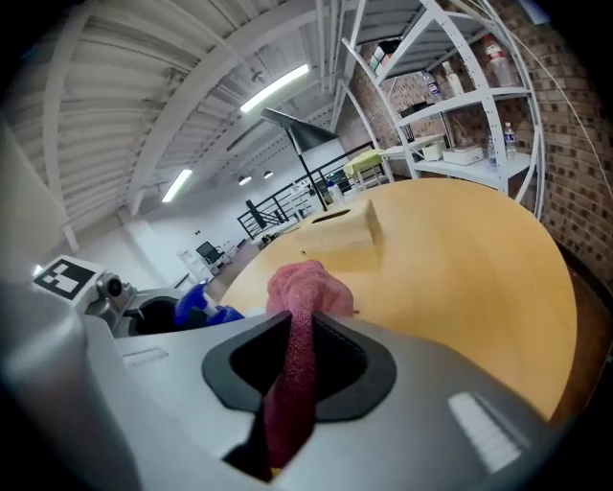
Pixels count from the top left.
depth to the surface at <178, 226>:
3.4 metres.
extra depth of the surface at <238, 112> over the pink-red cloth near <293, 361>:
2.2 metres.
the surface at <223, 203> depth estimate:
4.9 metres.
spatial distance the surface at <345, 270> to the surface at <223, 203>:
5.7 metres.
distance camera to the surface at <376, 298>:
0.2 metres.
